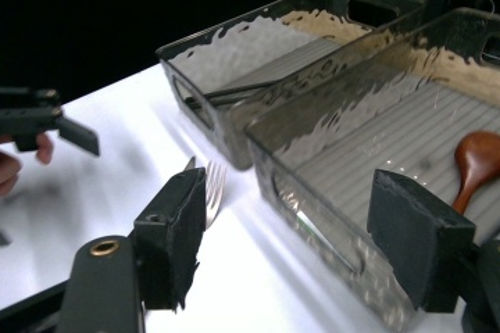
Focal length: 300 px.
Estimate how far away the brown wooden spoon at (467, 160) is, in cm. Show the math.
Real size ≈ 3.5 cm
Edges: (456, 148), (488, 181)
Apparent size = sqrt((488 - 456)^2 + (181 - 148)^2) = 46 px
Depth = focal length * real size / apparent size = 300 * 3.5 / 46 = 22.8 cm
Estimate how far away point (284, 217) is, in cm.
24.3
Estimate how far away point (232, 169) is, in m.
0.30
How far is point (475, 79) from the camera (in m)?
0.31
